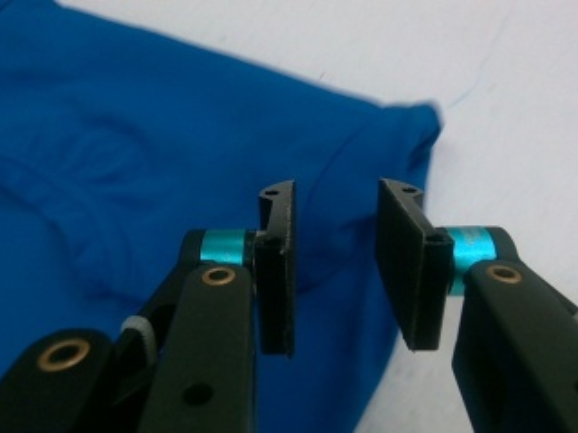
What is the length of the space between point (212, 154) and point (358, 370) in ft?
0.369

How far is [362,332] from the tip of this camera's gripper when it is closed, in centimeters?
4.4

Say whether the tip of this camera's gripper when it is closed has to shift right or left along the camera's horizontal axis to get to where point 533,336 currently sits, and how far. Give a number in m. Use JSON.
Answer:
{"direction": "right", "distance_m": 0.024}

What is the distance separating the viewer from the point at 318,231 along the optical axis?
15.4cm

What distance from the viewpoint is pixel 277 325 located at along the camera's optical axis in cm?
8.3

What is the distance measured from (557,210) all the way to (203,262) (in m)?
0.142

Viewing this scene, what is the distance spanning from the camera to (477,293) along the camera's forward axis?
6.8cm

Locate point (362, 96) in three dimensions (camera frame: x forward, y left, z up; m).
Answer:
(0.200, -0.037, 0.061)

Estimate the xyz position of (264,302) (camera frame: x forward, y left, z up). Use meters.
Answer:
(0.082, 0.005, -0.018)

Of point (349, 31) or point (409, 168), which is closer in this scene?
point (409, 168)

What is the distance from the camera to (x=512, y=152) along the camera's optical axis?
0.169m

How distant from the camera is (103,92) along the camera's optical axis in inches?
8.30

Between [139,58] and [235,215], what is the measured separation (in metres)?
0.116

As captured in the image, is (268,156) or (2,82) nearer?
(268,156)

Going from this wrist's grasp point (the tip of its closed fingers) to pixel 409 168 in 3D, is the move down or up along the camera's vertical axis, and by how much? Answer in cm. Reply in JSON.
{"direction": "up", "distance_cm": 2.7}

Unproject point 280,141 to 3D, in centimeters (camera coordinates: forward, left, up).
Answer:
(18.2, 0.4, 3.5)

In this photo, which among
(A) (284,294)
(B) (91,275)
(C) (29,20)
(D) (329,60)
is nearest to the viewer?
(A) (284,294)

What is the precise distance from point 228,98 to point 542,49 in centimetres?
16.5

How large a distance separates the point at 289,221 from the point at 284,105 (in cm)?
11.7

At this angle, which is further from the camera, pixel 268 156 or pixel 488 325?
pixel 268 156

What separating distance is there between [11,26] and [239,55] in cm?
13.9

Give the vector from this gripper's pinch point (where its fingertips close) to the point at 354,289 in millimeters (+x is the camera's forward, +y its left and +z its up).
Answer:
(26, -12, -19)

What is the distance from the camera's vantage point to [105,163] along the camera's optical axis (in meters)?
0.192

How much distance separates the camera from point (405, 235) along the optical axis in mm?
88

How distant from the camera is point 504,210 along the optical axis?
0.155 meters

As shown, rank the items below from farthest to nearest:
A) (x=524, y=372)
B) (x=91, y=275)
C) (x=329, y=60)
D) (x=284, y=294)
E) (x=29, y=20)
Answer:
1. (x=29, y=20)
2. (x=329, y=60)
3. (x=91, y=275)
4. (x=284, y=294)
5. (x=524, y=372)

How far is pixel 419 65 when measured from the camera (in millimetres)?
207
